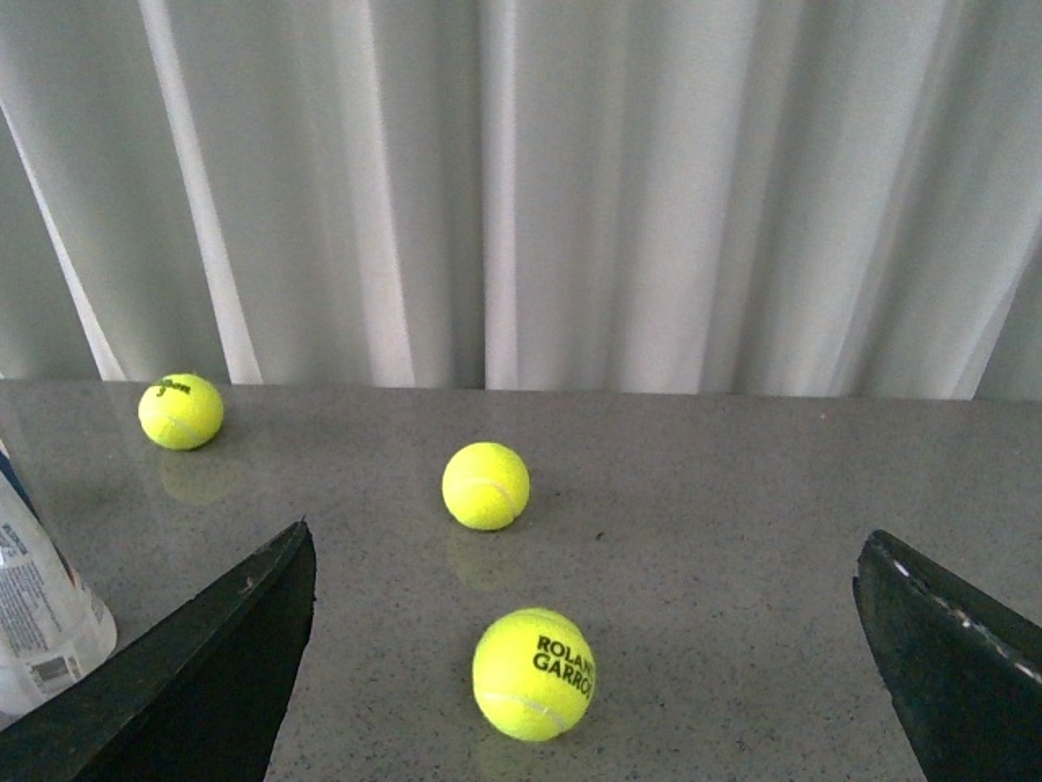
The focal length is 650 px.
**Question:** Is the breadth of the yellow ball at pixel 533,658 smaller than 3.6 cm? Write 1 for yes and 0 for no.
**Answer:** 0

